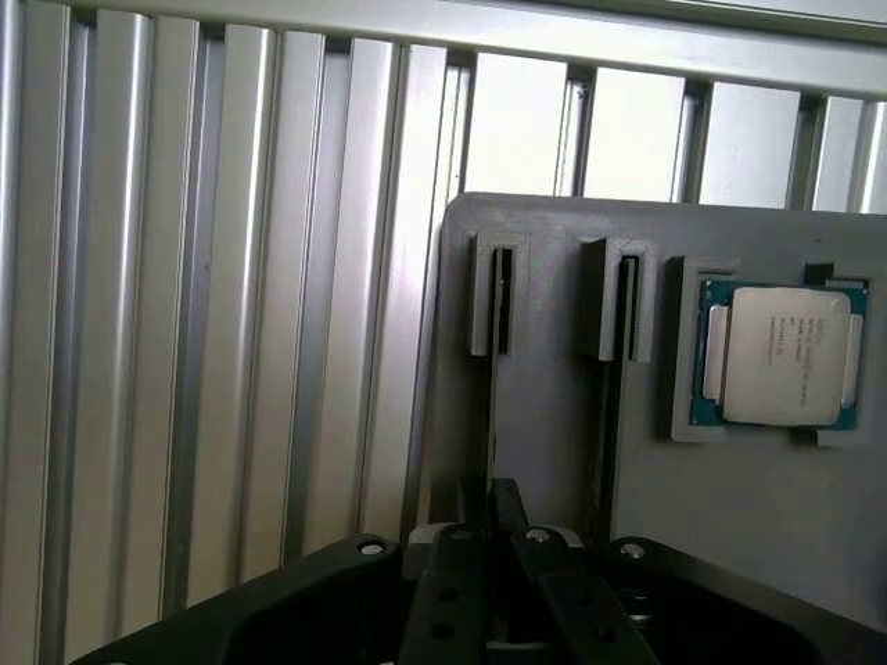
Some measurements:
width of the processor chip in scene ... 1.5 inches
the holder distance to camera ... 6.9 inches
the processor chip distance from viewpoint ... 6.5 inches
